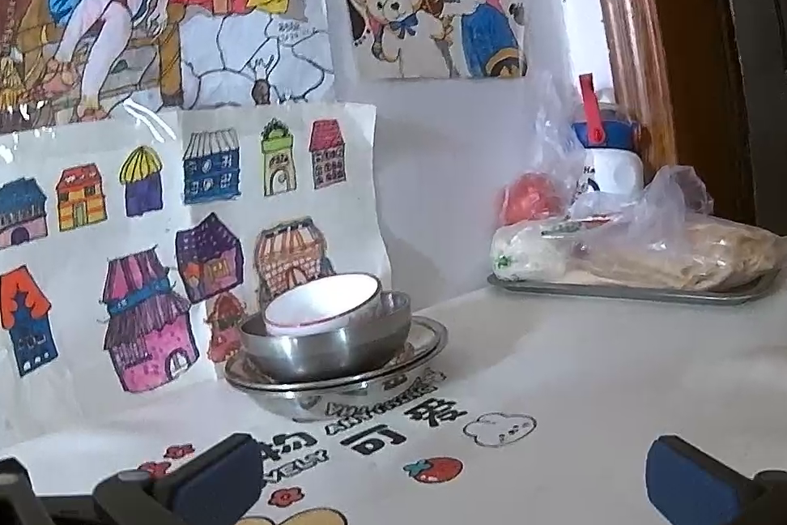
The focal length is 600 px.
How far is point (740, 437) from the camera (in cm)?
28.8
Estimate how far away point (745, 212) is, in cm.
85.6
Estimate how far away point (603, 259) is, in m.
0.577
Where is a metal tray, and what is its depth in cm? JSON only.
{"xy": [755, 289], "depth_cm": 48.1}
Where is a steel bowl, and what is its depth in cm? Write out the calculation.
Location: (346, 352)
Endpoints: (248, 354), (410, 327)
Apparent size = √((410 - 248)² + (354 - 327)²) = 164 px
Real size ≈ 11.4 cm
Depth = focal length × real size / apparent size = 600 × 11.4 / 164 = 41.7 cm
